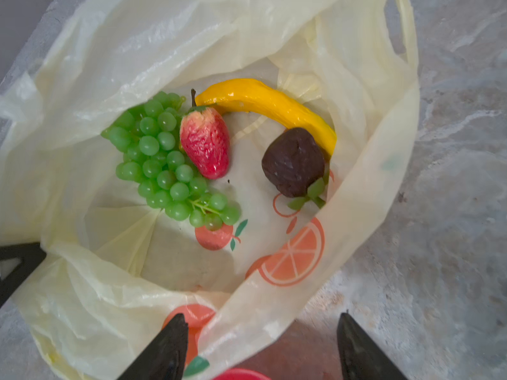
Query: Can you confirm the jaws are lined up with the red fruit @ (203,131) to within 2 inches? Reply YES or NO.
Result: NO
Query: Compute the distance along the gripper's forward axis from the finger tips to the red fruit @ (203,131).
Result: Approximately 6.4 inches.
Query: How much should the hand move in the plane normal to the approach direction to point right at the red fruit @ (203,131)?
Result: Move the gripper 2.1 inches left and 2.0 inches up.
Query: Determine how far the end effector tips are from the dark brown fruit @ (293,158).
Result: Around 5.2 inches, I'd say.
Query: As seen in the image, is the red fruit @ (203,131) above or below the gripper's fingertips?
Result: The red fruit @ (203,131) appears above the gripper's fingertips in the image.
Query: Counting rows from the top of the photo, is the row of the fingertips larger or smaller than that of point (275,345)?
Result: The row number is smaller for the fingertips.
